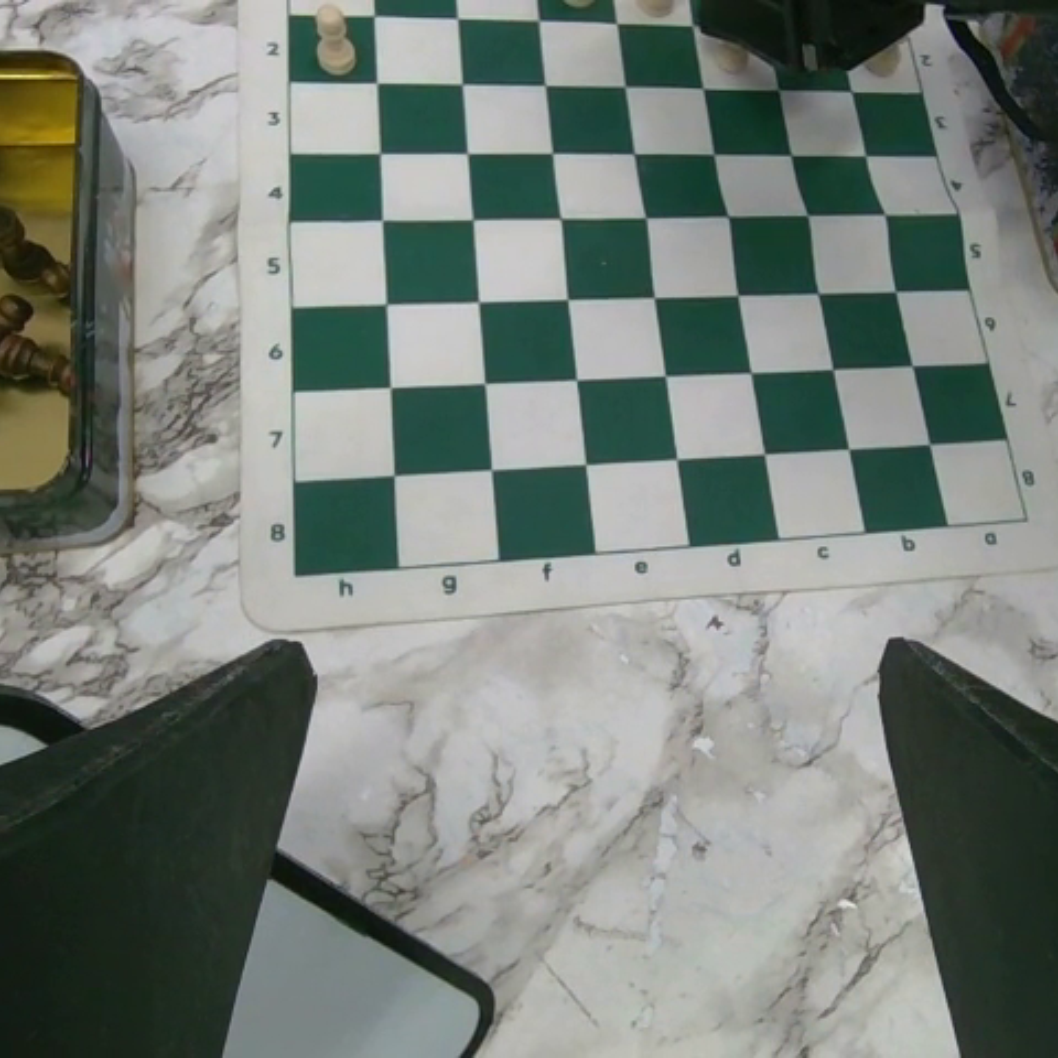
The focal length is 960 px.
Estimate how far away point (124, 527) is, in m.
0.346
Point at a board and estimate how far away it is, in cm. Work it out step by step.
Pixel: (633, 375)
Opposite edges: (243, 315), (1006, 315)
Size in the image = 1006 - 243 = 763 px
True size ≈ 32.9 cm
Distance from the camera = focal length * true size / size in the image = 960 * 32.9 / 763 = 41.4 cm
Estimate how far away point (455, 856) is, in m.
0.331
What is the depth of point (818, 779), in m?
0.360
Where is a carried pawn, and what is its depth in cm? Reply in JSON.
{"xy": [336, 45], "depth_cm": 40.8}
